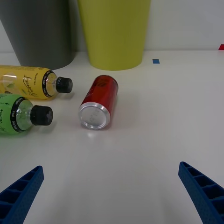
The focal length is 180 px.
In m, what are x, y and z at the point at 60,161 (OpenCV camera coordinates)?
(-0.071, 0.068, 0.251)

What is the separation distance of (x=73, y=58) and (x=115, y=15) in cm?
22.3

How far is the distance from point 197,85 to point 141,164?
0.27 metres

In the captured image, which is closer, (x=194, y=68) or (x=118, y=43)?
(x=118, y=43)

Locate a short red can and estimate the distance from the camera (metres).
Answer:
(99, 102), 0.276 metres

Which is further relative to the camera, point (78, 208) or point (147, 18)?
point (147, 18)

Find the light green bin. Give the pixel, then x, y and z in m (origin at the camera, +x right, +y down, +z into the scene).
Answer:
[114, 15], at (0.005, -0.216, 0.413)

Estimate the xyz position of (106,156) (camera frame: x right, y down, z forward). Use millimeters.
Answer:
(-8, 63, 256)

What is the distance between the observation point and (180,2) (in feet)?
1.78

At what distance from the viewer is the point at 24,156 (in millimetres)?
260

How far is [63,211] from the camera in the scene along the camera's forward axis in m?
0.19

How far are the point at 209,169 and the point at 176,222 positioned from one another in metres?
0.09

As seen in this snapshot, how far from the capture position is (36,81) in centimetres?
34.6

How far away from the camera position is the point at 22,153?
26.3cm

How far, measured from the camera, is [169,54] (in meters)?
0.59

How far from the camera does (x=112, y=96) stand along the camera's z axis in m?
0.31

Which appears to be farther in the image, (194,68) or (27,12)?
(194,68)

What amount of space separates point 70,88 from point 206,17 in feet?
1.61

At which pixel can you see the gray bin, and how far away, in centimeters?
(37, 15), 42.9 centimeters

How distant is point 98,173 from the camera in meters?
0.23
